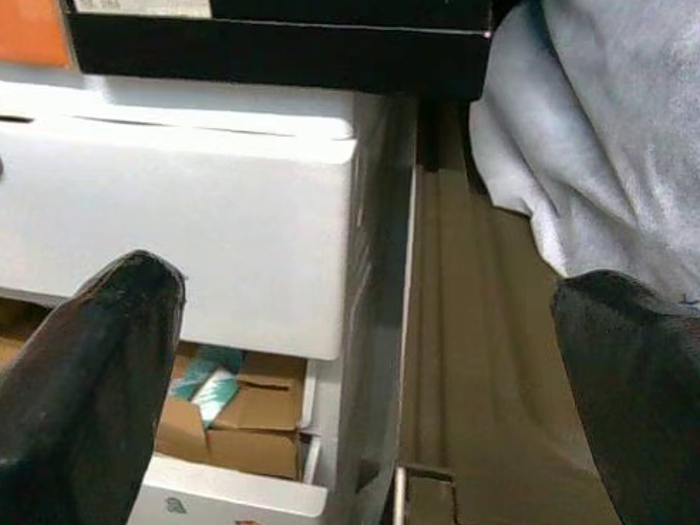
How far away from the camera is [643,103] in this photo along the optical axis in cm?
23.9

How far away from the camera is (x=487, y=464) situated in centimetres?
18.2

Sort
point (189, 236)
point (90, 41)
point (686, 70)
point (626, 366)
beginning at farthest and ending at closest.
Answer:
point (189, 236)
point (90, 41)
point (686, 70)
point (626, 366)

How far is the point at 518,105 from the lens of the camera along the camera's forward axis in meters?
0.311

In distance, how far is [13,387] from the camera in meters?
0.059

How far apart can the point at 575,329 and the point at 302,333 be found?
264 mm

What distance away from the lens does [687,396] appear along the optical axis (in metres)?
0.068

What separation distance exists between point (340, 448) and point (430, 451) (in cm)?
30.1

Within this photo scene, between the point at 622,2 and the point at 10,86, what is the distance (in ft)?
1.009

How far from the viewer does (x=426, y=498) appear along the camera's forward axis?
0.171 meters

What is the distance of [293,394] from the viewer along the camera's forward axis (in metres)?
0.462

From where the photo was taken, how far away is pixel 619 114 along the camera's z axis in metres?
0.251

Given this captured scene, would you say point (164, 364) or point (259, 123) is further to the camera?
point (259, 123)

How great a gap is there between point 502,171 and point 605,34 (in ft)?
0.264

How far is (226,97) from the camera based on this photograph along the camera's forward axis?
28.4 cm

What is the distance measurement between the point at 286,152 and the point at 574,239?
0.141 m

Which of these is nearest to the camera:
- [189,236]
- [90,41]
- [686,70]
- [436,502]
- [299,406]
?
[436,502]

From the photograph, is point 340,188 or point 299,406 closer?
point 340,188

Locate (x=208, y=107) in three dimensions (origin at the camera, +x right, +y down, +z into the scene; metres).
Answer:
(-0.072, -0.078, 0.289)

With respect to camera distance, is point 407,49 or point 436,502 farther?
point 407,49

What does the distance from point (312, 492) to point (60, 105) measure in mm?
325

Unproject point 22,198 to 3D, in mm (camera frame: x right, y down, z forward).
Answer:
(-187, -36, 320)

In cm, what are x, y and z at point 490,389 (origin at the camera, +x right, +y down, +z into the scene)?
(4.9, 4.5, 20.6)
